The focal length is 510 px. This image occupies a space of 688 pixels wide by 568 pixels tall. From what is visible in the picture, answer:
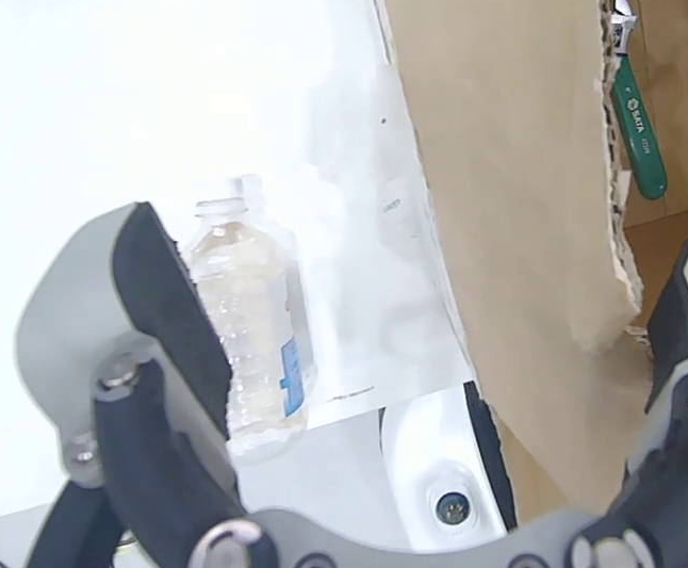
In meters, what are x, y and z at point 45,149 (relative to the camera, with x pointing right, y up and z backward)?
(-0.198, 0.089, -0.357)

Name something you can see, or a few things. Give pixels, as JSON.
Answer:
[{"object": "clear plastic bottle", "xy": [256, 313]}]

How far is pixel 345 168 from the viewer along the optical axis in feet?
1.154

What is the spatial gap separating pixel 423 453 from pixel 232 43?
1.970 feet

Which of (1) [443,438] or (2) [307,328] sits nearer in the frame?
(2) [307,328]

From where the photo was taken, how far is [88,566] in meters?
0.087

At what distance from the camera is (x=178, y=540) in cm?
7.2

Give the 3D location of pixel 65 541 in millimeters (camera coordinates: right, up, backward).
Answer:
(-42, -39, -87)

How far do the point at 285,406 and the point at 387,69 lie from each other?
0.233 m

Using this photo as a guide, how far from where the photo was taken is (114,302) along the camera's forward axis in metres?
0.098

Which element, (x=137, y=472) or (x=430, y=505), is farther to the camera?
(x=430, y=505)

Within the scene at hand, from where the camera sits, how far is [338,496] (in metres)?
1.082

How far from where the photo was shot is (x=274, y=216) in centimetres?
36.3

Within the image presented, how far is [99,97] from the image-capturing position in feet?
1.133

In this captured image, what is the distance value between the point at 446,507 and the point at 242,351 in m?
0.515

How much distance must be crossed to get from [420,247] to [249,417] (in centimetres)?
16.0

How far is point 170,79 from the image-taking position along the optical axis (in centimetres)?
34.0

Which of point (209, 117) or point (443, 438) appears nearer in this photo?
point (209, 117)
